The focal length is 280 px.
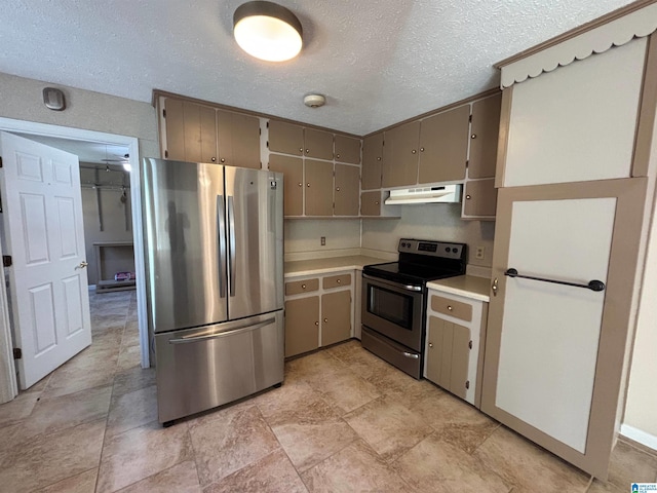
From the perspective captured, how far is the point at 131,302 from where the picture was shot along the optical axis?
4.71 metres

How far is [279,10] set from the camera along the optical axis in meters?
1.29

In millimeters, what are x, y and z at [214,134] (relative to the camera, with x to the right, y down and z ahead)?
(-1019, -1001, 2453)

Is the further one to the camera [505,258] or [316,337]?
[316,337]

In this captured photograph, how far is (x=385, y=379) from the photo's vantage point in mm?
2504

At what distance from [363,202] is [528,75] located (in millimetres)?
2001

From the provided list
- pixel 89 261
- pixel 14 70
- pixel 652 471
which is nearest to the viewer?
pixel 652 471

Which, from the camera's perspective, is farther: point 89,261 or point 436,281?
point 89,261

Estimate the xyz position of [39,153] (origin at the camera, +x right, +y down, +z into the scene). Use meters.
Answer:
(-2.61, -0.84, 2.49)

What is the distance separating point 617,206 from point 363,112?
1999 millimetres

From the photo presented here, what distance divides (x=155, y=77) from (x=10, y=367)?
8.29 feet

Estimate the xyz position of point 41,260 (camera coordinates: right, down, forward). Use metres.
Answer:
(-2.59, 0.13, 2.49)

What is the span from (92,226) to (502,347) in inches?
270

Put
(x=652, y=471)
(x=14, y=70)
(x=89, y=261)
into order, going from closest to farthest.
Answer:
(x=652, y=471) → (x=14, y=70) → (x=89, y=261)

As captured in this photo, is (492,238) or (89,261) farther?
(89,261)

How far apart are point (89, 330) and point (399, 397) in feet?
11.3

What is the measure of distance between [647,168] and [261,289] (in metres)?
2.33

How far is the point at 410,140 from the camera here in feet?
9.17

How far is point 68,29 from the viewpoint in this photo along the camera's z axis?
1510mm

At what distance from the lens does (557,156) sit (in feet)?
5.15

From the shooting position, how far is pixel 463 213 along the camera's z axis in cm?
234

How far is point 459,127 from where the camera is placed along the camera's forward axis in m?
2.36

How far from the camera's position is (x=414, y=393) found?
2307mm
